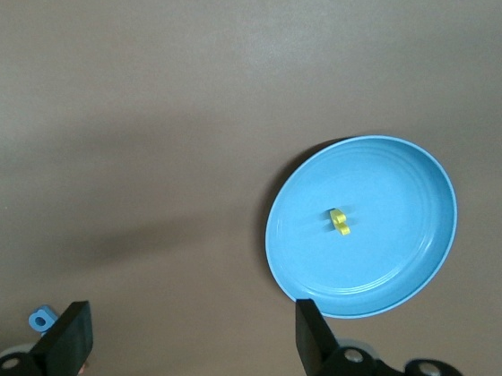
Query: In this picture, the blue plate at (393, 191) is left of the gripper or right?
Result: right
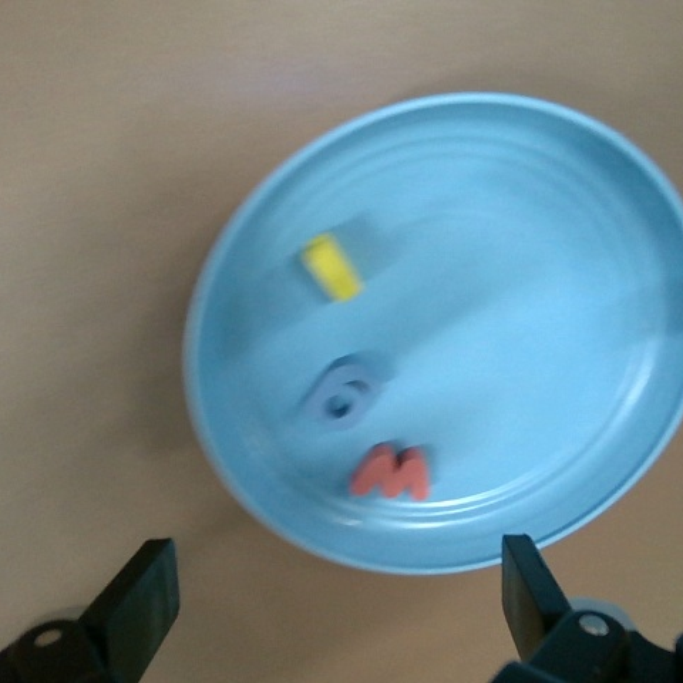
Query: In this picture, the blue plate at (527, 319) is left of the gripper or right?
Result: right
